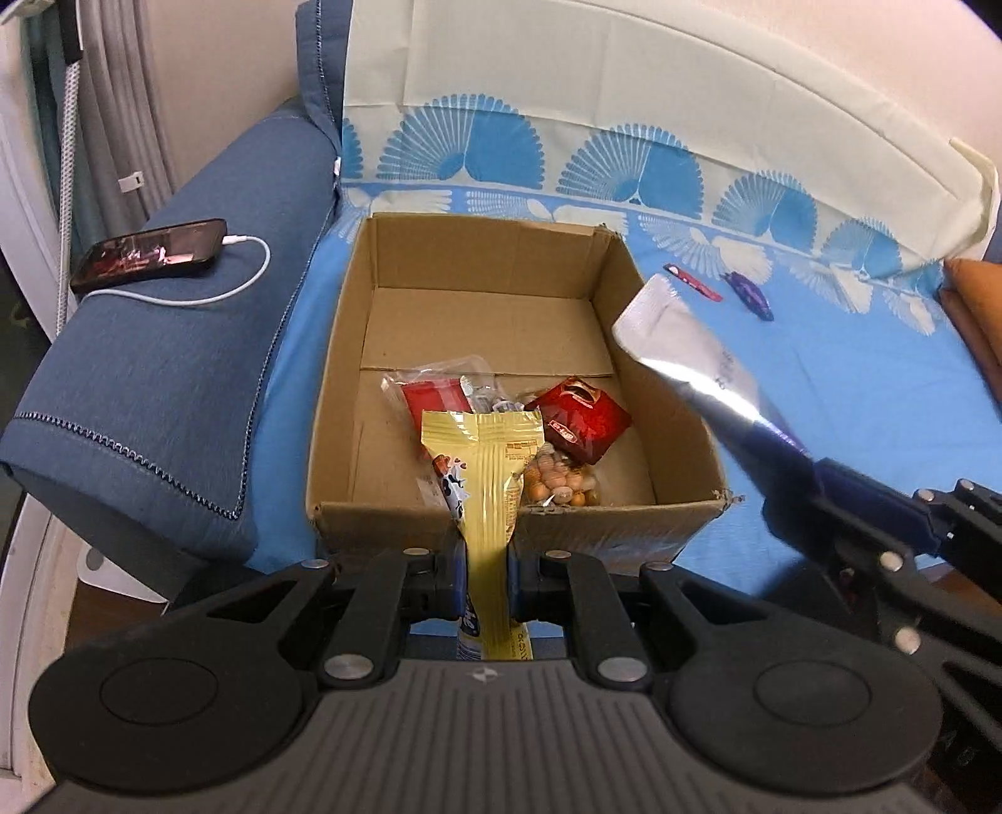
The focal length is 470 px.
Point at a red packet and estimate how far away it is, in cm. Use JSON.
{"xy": [580, 423], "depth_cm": 41.3}
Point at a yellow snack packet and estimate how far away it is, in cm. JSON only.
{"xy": [486, 464], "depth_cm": 13.8}
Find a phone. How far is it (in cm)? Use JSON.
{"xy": [151, 254], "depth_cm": 32.3}
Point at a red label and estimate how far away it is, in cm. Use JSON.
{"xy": [433, 392], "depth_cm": 40.6}
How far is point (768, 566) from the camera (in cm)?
38.5
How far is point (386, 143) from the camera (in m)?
0.645
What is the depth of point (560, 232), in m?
0.484
